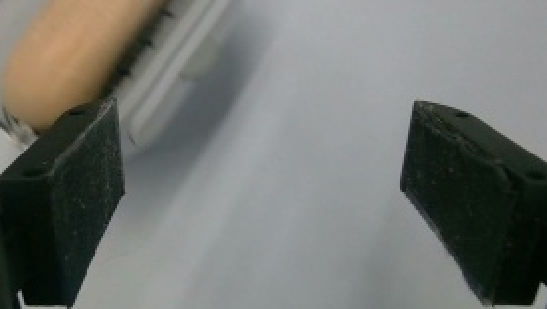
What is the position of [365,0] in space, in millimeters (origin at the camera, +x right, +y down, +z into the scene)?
(49, -83, 235)

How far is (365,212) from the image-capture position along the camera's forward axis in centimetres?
20.8

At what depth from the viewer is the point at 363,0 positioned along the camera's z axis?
0.772ft

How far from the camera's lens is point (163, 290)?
0.642 feet

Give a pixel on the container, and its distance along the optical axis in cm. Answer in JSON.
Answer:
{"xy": [203, 20], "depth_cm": 16.3}

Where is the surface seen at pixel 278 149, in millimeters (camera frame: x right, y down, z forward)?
(2, -3, 214)

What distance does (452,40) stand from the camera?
23.0 cm

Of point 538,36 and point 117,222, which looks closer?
point 117,222

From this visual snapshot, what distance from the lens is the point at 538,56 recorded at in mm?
230

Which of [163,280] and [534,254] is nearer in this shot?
[534,254]

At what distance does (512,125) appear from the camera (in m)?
0.221

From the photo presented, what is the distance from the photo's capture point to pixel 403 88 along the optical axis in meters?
0.223

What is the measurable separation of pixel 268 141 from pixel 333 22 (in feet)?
0.247

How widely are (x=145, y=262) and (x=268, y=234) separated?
0.059 metres

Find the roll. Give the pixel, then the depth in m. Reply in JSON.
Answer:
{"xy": [84, 28], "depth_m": 0.154}

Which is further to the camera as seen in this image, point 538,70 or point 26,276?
point 538,70

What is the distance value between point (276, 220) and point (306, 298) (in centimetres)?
3.7

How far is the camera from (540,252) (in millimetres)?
78

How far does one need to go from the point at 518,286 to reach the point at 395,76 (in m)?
0.159
